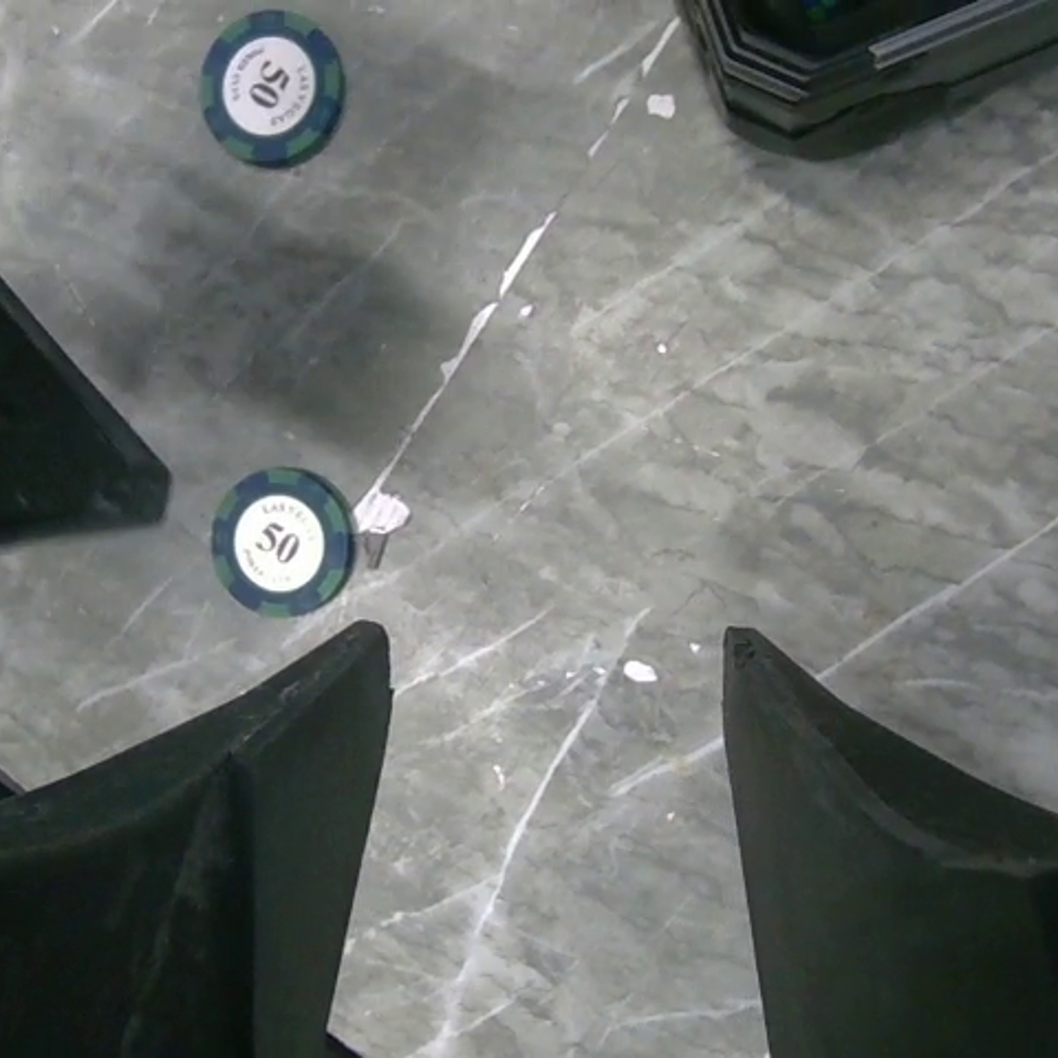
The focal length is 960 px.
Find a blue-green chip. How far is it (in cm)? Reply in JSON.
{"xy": [281, 541], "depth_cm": 25.7}
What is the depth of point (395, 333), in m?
0.251
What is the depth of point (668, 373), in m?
0.240
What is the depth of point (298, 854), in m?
0.103
